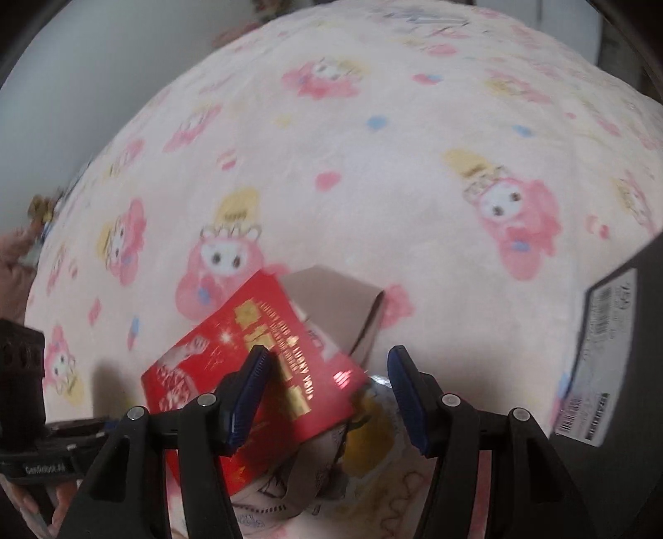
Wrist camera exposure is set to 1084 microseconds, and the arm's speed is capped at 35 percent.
Give the depth of the spot at (291,195) relative to the camera. Roughly is fine.
166mm
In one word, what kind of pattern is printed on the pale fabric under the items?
Cartoon
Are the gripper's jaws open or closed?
The gripper's jaws are open.
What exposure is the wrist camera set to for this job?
The wrist camera exposure is set to 1084 microseconds.
How far away from the viewer does the printed pouch at pixel (373,448) sit? Roughly is fine.
109mm
Which lies at the greater depth: the spot at (302,397) or the spot at (210,86)?
The spot at (210,86)
Let me know the depth of the spot at (398,132). Roughly is fine.
169mm
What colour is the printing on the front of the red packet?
Mostly gold
